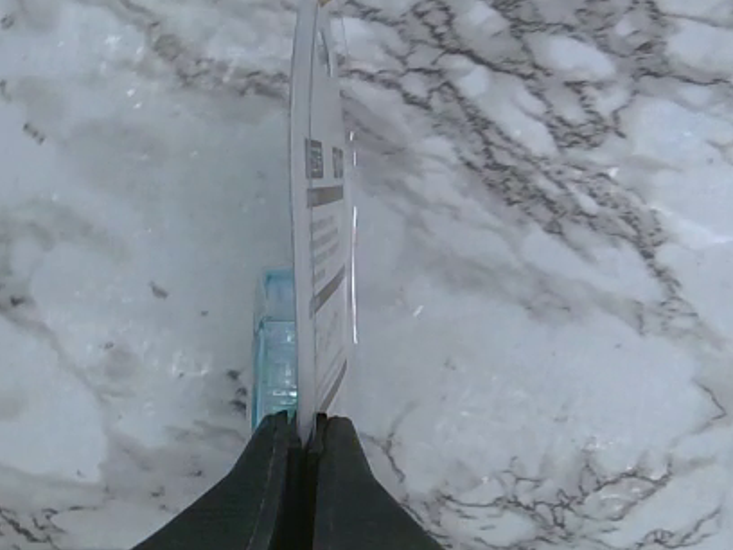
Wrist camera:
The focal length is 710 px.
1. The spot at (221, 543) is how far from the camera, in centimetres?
7.8
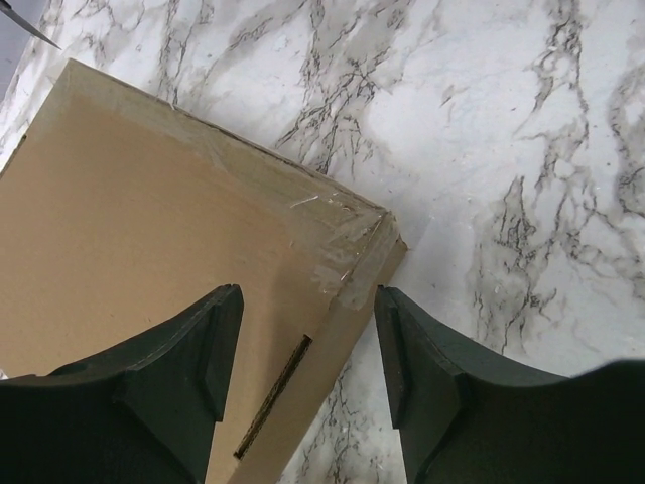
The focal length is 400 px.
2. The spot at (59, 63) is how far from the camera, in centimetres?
39.0
